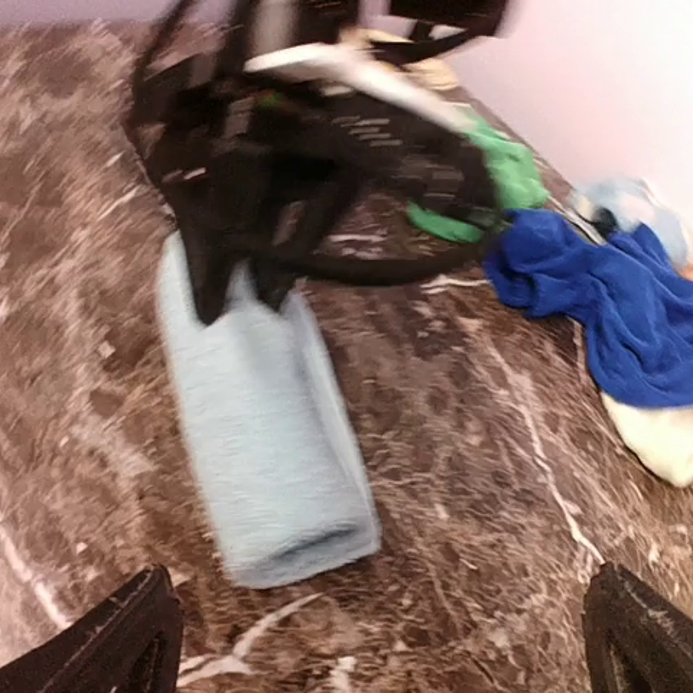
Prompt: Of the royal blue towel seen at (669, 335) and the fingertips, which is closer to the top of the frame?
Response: The royal blue towel seen at (669, 335) is nearer the top of the frame than the fingertips.

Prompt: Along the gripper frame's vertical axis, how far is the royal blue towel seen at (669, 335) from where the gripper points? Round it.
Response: You'd move 5 cm down.

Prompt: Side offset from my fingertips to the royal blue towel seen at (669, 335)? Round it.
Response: Should be 23 cm to the right.

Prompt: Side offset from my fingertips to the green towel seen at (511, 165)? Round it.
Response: Should be 12 cm to the right.

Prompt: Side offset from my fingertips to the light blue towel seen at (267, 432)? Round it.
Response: Should be 4 cm to the left.

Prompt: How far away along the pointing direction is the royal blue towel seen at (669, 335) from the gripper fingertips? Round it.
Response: I'd say 25 cm.

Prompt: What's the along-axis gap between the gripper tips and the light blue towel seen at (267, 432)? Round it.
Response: 7 cm more.

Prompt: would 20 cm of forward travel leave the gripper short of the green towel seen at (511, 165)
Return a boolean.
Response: true

